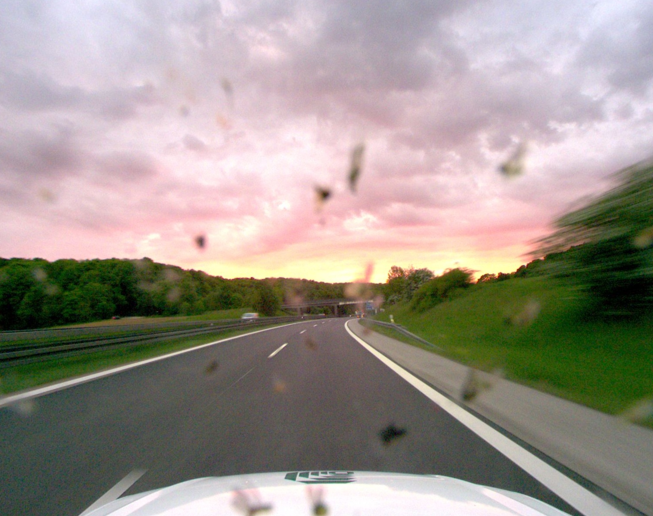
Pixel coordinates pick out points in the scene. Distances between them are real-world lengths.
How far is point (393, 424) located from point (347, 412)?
911 millimetres

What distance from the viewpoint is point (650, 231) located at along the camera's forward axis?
11905 millimetres

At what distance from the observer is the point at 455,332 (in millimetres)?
21812

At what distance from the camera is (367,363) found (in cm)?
1230

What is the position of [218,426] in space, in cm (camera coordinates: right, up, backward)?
(-152, -231, -560)

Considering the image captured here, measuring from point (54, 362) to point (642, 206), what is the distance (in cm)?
1706

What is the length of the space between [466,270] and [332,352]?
2847cm

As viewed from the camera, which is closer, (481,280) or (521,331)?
(521,331)

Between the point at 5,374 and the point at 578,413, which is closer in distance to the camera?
the point at 578,413

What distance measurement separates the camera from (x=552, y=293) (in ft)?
67.2

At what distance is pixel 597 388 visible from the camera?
7.06 metres

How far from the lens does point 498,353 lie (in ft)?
37.0

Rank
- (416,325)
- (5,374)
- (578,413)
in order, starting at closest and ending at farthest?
(578,413) < (5,374) < (416,325)

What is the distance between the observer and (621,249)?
1352 centimetres

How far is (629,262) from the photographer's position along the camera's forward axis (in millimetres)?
12653

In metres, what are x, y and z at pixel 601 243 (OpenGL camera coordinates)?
(8.56, 0.35, -13.69)

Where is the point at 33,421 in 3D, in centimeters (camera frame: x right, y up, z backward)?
(-429, -236, -581)

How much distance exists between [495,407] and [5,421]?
7334 millimetres

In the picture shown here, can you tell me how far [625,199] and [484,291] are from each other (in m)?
21.9

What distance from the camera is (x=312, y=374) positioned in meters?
10.3

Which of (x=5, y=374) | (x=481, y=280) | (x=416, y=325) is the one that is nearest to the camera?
(x=5, y=374)

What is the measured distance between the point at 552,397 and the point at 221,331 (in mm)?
24190
